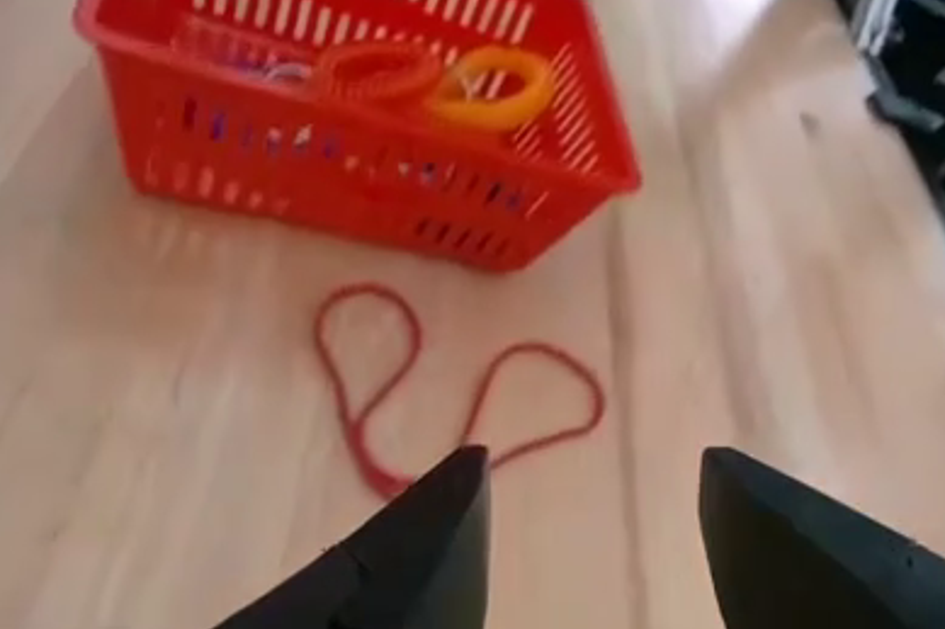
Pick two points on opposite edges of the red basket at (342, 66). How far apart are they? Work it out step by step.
Actual span ≈ 15.3 cm
Opposite edges: (79, 8), (622, 128)
Span in pixels = √((622 − 79)² + (128 − 8)²) = 556 px
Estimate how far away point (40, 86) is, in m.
0.233
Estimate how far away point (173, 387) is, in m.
0.195
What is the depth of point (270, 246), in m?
0.235
